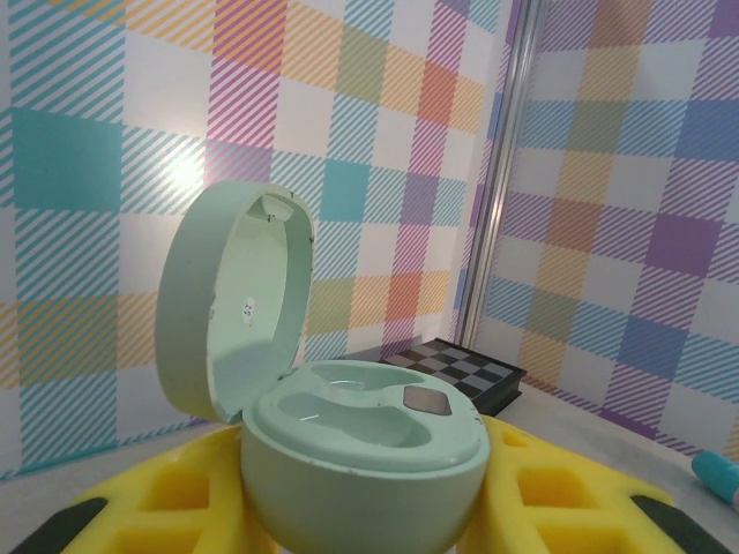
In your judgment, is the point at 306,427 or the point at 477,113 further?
the point at 477,113

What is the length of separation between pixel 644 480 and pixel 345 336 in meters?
0.458

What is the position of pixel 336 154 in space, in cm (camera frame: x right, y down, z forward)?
(-3.7, -17.6, 64.2)

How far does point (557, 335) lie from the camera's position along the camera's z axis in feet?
2.843

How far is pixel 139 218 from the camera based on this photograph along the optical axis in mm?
480

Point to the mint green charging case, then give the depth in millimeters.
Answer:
[358,462], 58 millimeters

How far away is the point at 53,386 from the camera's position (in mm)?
461

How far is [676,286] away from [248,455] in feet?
2.753

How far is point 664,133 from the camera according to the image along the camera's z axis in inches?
28.62

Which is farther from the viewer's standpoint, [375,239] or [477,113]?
[477,113]

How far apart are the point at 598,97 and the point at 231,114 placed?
642mm

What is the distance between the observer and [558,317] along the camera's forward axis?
86.3cm

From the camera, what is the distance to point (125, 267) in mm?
482

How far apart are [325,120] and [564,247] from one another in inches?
20.24

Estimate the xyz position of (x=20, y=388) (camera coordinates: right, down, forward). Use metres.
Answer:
(-0.336, 0.108, 0.440)

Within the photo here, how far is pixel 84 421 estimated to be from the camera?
490mm

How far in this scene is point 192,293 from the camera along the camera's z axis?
2.58 inches

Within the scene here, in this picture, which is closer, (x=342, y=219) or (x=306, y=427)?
(x=306, y=427)
